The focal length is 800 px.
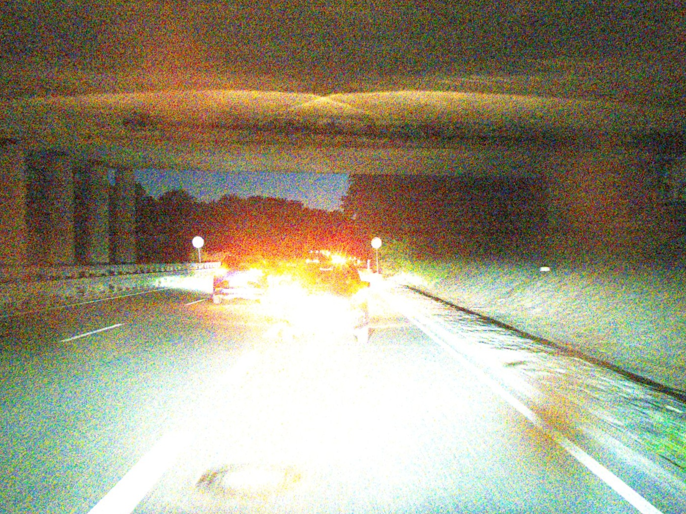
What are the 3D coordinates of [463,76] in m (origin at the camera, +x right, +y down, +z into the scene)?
(2.73, -3.91, 18.03)

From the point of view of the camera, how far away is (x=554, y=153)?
3143 centimetres

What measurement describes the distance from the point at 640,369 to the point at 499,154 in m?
20.1

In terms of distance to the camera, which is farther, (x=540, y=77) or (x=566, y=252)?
(x=566, y=252)

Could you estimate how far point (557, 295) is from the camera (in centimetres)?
2438

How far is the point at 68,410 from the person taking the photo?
26.6 feet

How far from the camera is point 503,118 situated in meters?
25.3

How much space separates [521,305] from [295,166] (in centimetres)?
1606

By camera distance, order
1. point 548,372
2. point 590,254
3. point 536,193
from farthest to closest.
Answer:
point 536,193 > point 590,254 > point 548,372

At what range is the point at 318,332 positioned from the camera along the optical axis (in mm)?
13624

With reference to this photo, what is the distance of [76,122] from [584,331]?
1714 centimetres

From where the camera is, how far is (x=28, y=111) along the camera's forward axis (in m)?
24.9

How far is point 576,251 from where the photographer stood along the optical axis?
2999cm

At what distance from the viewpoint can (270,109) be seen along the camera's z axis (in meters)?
23.1

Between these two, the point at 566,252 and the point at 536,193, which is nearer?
the point at 566,252

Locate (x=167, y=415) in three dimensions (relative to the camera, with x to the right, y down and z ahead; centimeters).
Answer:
(-176, 151, 795)

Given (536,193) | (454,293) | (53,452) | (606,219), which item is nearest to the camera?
(53,452)

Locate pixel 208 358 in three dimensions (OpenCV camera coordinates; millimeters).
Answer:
(-2116, 1525, 12495)

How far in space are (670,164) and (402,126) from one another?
12.0m

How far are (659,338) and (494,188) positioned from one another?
1707 inches

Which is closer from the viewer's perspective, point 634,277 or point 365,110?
point 634,277

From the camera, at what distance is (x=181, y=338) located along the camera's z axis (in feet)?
51.4

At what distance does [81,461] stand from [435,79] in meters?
14.1
